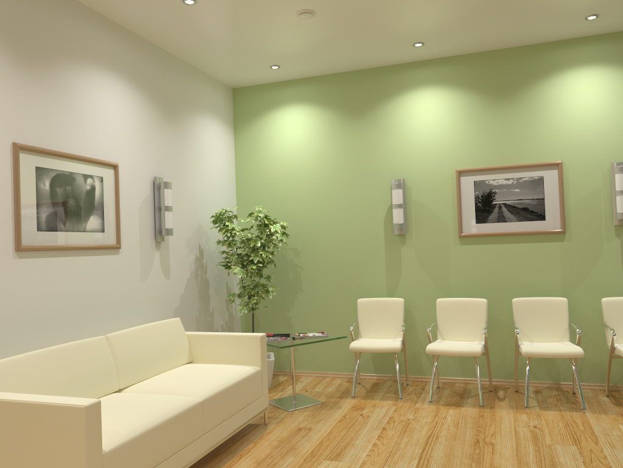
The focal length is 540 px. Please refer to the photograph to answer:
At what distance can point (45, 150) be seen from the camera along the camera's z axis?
3668 millimetres

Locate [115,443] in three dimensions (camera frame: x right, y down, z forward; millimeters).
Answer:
(-991, 1056, 2725)

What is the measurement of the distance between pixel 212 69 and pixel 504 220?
339 centimetres

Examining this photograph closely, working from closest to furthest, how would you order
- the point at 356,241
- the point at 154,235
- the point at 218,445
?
the point at 218,445
the point at 154,235
the point at 356,241

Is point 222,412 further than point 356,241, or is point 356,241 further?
point 356,241

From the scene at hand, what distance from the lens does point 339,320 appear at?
5933mm

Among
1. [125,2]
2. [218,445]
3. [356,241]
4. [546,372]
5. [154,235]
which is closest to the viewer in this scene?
[218,445]

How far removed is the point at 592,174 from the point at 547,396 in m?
2.12

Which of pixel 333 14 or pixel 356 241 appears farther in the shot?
pixel 356 241

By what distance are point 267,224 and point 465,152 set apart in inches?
85.3

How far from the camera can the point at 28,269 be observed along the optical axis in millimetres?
3523

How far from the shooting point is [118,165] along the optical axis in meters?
4.37

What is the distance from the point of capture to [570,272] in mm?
5178

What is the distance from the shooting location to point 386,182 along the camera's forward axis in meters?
5.78

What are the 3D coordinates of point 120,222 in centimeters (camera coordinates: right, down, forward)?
(-155, -9, 436)

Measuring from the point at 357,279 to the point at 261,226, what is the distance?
120 cm

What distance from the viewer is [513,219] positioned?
17.6 ft

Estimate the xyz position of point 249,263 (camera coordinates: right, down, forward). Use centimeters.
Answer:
(-64, 30, 556)

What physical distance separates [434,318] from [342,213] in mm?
1485

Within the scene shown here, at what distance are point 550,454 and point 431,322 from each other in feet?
6.94

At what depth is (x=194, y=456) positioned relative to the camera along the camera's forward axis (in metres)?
3.38

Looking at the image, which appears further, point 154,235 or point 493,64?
point 493,64

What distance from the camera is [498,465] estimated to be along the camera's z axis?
3.45 meters
